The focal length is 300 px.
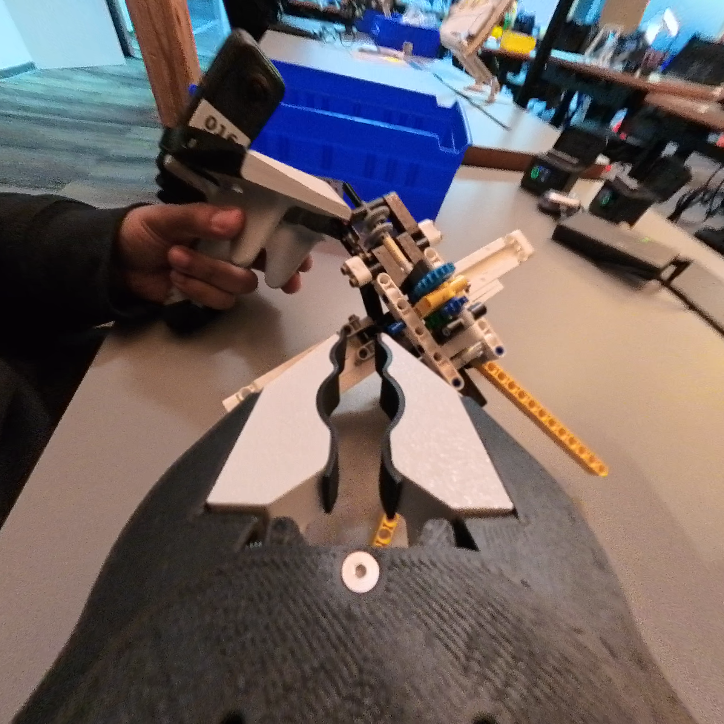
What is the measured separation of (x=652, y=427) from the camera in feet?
0.77

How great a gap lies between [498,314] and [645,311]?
183 mm

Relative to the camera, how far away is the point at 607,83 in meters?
1.79

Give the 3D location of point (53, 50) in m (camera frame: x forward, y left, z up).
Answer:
(2.835, 2.881, 2.905)

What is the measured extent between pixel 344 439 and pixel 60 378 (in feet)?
0.64

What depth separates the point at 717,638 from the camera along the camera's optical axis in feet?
0.51

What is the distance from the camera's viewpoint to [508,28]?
3226 millimetres

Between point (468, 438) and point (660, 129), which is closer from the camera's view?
point (468, 438)

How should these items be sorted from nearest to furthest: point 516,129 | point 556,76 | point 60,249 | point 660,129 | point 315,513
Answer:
point 315,513 → point 60,249 → point 516,129 → point 660,129 → point 556,76

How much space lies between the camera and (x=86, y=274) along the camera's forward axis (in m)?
0.20

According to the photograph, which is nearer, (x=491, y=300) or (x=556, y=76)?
(x=491, y=300)

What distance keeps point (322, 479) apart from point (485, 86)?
4.536 feet

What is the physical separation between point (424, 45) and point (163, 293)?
1.80 metres

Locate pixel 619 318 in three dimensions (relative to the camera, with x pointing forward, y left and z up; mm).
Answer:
(322, -273, 47)

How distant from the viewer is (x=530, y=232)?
1.392 feet

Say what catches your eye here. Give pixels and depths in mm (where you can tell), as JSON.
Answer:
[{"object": "cable", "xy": [689, 302]}, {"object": "brick-built model", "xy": [427, 290], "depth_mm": 143}, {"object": "long yellow beam", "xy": [540, 415], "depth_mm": 166}, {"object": "grey table", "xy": [587, 352], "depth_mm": 281}, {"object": "blue bin", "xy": [360, 129], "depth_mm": 298}]

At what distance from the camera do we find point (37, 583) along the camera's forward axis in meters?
0.13

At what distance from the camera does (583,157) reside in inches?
19.21
